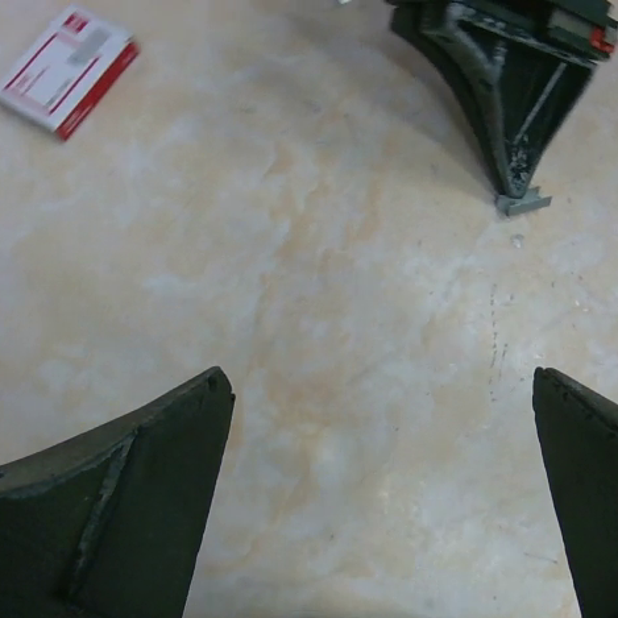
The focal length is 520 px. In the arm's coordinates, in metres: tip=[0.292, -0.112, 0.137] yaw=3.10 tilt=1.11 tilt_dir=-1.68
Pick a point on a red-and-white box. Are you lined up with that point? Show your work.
Red-and-white box: pixel (78, 58)
Spot straight below the gripper: (357, 408)
Offset right in the picture ≈ -0.152 m
Offset up in the picture ≈ 0.180 m
Picture right, in the arm's axes = (cos(yaw), sin(yaw)) = (cos(3.10), sin(3.10)) = (-0.999, 0.042)
Picture up, in the arm's axes = (-sin(yaw), cos(yaw)) = (-0.042, -0.999)
Move = offset right × picture right + offset up × picture up = -0.152 × (-0.999, 0.042) + 0.180 × (-0.042, -0.999) = (0.144, -0.186) m
Goal = tip + move = (0.292, -0.112) + (0.144, -0.186) = (0.436, -0.298) m
Distance to move = √(0.144² + (-0.186)²) = 0.235 m
Lined up (within 0.02 m)? 0.235 ≥ 0.02, so no
